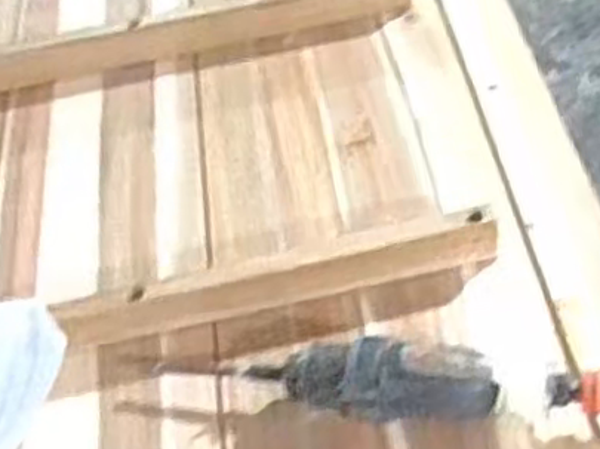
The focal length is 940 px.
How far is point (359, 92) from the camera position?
824 millimetres

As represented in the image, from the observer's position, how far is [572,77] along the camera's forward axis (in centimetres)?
191.3

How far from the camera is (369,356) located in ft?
1.948

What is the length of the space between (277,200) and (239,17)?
0.219 m

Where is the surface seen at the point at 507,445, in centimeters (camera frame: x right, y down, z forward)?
(13.2, 14.1, 60.0)

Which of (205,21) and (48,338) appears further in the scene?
(205,21)

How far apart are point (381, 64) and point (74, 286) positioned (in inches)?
12.82

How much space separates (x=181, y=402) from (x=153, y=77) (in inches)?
13.93

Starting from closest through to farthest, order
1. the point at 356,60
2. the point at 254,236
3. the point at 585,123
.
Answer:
the point at 254,236 < the point at 356,60 < the point at 585,123

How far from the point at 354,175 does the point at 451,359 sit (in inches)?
9.07

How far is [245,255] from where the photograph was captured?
2.408ft

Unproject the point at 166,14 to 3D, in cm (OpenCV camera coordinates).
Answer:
(-13.2, -20.9, 93.8)

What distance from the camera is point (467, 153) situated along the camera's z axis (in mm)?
753

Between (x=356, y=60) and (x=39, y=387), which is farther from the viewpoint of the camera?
(x=356, y=60)

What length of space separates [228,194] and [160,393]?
7.30 inches

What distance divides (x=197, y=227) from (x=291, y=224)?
0.260 ft

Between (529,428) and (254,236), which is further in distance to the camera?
(254,236)

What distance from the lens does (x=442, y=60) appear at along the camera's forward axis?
0.827 metres

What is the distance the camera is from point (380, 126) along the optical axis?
0.795m

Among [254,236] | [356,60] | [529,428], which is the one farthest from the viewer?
[356,60]

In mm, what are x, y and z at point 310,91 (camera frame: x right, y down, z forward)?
(9, -119, 835)

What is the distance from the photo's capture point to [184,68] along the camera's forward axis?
35.28 inches

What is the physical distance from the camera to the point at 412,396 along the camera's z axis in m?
0.586
